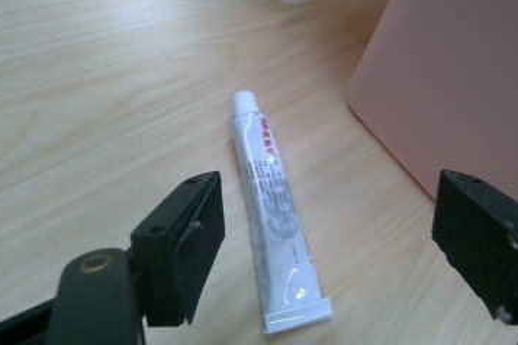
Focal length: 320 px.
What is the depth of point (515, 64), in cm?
12.4
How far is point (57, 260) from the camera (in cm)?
13.2
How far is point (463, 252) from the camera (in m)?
0.083
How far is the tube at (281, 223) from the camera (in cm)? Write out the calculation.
Real span ≈ 10.6 cm
Edges: (264, 115), (299, 327)
Apparent span = sqrt((299 - 264)^2 + (327 - 115)^2) = 215 px
Depth = focal length * real span / apparent span = 320 * 10.6 / 215 = 15.8 cm
